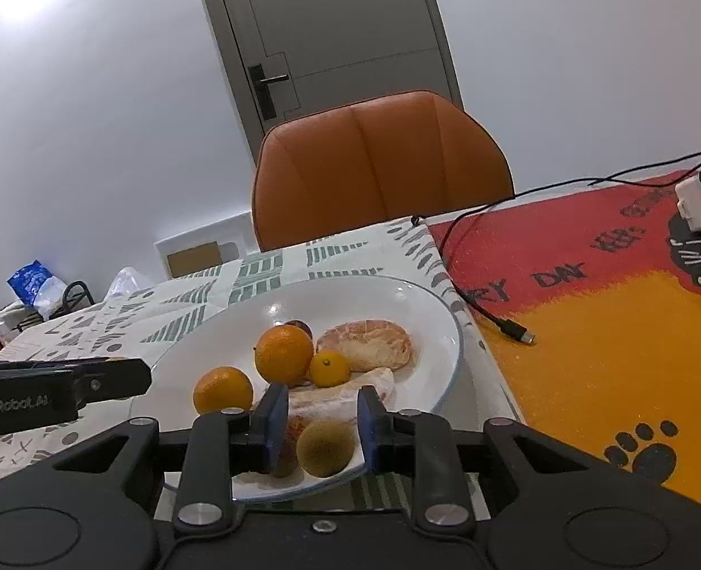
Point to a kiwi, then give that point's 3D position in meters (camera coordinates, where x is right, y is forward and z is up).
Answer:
(327, 448), at (-0.006, 0.118, -0.048)

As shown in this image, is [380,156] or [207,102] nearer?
[380,156]

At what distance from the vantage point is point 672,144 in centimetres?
56.4

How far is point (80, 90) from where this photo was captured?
55.86 inches

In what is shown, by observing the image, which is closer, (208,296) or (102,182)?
(208,296)

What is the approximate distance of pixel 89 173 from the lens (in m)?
1.576

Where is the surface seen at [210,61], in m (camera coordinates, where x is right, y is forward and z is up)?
(-0.548, 1.454, 0.903)

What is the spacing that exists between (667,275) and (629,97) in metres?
0.584

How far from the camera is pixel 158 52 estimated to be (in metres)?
1.407

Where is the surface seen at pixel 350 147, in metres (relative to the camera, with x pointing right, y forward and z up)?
(0.002, 0.768, 0.259)

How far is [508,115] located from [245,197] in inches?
42.49

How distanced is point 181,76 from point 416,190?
1.252 meters

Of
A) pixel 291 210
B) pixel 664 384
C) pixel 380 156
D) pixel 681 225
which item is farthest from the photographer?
pixel 380 156

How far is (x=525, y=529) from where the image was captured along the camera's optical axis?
50 mm

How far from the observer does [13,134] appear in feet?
4.705

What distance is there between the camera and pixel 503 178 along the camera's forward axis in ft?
2.354

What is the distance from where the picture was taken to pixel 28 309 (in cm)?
164.9

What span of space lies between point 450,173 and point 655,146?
1.400 feet
